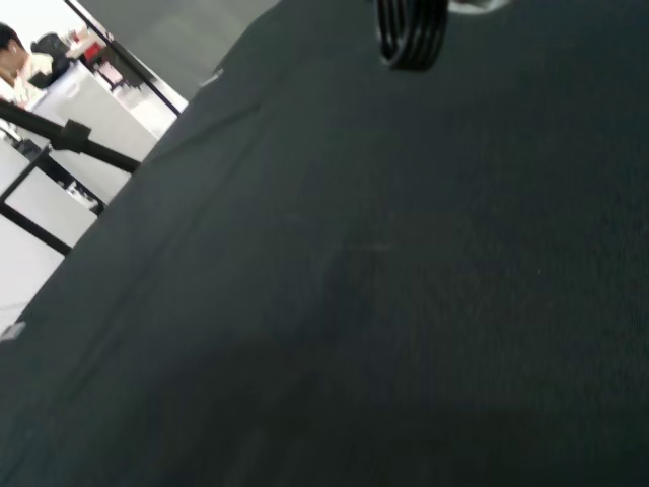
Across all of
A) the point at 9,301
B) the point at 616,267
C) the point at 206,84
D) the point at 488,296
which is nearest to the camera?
the point at 616,267

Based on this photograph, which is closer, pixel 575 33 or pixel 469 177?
pixel 469 177

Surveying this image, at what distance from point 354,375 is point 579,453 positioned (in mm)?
97

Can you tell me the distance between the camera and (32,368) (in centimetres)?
49.3

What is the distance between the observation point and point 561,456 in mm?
173

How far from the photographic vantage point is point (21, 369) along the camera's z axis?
1.669 feet

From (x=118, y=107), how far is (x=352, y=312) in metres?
2.663

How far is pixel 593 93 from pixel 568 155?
0.127ft

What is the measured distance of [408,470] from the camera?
201mm

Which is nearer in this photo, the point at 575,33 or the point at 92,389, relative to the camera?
the point at 575,33

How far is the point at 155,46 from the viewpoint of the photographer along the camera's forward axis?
2.068 meters

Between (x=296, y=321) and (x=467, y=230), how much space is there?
94 millimetres

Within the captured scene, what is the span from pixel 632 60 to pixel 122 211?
20.41 inches

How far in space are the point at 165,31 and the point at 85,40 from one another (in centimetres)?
411.2

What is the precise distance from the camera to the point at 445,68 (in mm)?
389

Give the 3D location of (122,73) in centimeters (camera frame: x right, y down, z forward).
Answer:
(-189.3, -158.5, 577.1)

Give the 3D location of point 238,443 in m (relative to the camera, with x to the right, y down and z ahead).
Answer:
(-0.038, 0.085, 0.265)

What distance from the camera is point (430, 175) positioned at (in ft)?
1.032

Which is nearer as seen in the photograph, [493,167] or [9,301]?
[493,167]

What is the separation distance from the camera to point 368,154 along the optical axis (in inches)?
14.77

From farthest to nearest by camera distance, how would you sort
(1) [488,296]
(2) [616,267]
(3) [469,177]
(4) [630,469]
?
(3) [469,177] > (1) [488,296] > (2) [616,267] > (4) [630,469]

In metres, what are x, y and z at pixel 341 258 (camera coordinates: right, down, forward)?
(0.007, 0.007, 0.315)

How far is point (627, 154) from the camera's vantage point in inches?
9.26
